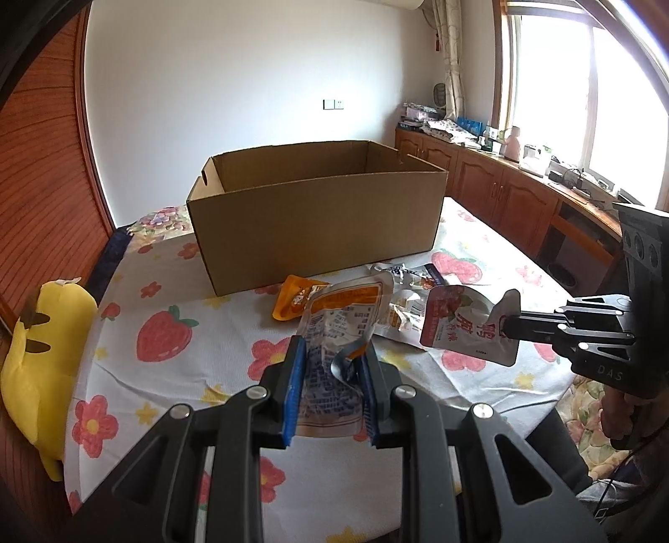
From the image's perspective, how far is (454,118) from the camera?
62.49 inches

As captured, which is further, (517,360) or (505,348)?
(517,360)

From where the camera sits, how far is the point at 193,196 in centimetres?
22.6

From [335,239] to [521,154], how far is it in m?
1.652

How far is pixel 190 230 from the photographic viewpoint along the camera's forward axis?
938 millimetres

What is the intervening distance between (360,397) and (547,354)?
0.260 m

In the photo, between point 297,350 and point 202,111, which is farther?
point 202,111

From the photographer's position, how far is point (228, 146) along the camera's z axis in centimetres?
164.0

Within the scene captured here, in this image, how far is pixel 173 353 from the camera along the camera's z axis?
216mm

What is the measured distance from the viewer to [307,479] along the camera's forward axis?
137 mm

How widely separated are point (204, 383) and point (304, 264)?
0.173 m

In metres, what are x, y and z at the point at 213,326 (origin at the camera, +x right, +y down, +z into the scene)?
(-0.127, 0.053, 0.248)

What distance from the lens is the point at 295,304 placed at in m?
0.261

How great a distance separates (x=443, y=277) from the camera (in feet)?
1.026

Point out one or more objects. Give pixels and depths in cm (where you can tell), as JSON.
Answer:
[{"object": "open cardboard box", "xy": [317, 216], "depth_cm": 26.5}, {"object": "yellow plush toy", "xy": [37, 363]}]

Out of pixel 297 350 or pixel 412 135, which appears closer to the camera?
pixel 297 350

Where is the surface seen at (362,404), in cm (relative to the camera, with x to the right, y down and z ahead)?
(1.2, 5.3, 9.6)

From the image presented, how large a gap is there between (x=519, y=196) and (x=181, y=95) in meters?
2.280
